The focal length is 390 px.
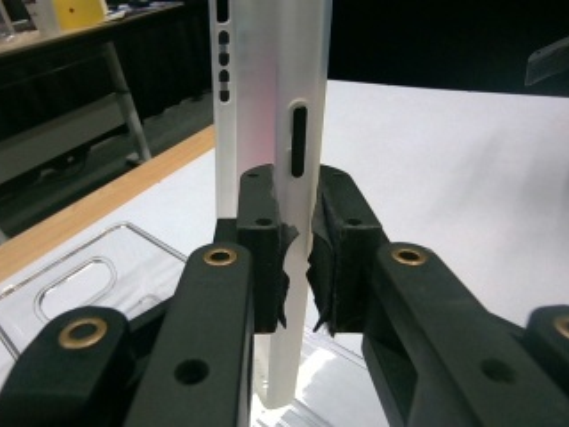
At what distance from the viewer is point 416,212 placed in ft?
1.204

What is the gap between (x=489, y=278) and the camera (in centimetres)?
29.3

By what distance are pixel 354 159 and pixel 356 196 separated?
1.234 ft

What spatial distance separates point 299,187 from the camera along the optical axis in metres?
0.094

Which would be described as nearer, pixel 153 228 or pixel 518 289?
pixel 518 289

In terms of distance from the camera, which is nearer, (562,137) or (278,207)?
(278,207)

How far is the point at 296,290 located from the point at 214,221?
0.289 meters

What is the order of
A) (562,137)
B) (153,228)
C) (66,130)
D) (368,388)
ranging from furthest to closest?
(66,130) > (562,137) > (153,228) > (368,388)

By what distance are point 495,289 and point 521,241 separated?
0.215 ft

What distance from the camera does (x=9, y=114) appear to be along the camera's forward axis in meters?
1.597

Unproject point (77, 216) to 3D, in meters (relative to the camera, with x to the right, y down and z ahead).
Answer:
(-0.249, 0.003, 0.448)

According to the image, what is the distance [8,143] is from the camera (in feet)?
4.791

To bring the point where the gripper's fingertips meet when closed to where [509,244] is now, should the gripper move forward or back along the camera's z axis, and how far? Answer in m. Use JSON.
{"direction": "forward", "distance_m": 0.207}

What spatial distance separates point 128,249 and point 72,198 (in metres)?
1.632

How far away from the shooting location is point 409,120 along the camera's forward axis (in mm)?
538

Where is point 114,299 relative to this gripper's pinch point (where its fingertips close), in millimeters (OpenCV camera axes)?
(-144, 64, 194)

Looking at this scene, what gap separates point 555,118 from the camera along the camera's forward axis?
1.635 ft

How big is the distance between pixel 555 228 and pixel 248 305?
1.163 feet

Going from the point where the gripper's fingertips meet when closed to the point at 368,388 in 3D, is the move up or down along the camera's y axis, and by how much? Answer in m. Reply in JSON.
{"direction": "down", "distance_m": 0.098}

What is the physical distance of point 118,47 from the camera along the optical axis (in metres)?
2.098

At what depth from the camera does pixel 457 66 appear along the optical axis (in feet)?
2.780

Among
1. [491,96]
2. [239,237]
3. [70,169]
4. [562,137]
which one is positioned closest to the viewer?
[239,237]

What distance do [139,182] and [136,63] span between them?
6.607 feet

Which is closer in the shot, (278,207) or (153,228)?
(278,207)

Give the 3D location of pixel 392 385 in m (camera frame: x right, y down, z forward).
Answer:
(0.020, 0.033, 0.074)

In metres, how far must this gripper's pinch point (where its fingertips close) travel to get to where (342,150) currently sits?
0.385

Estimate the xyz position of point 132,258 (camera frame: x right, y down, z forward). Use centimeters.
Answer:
(-14.1, 4.2, 34.9)
